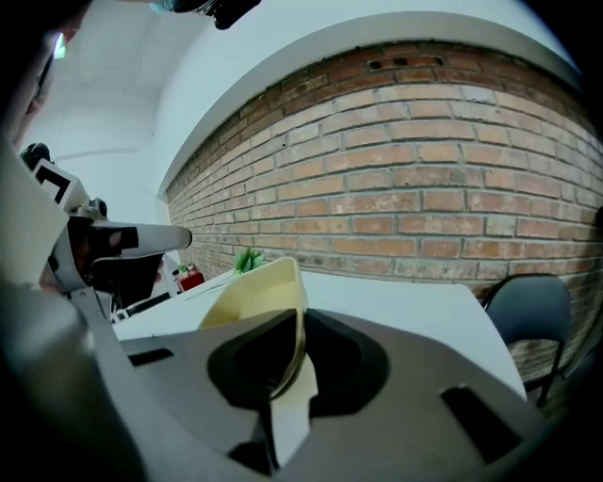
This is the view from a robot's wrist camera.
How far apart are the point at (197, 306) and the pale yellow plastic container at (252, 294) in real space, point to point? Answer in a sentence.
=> The distance separating the point at (197, 306) and the pale yellow plastic container at (252, 294) is roughly 27.2cm.
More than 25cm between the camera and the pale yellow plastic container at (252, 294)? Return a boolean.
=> false
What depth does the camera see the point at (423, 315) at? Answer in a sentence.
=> The depth of the point at (423, 315) is 20.9cm.
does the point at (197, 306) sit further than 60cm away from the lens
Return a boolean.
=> false
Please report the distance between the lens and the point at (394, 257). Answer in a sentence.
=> Looking through the camera, the point at (394, 257) is about 33.4cm away.
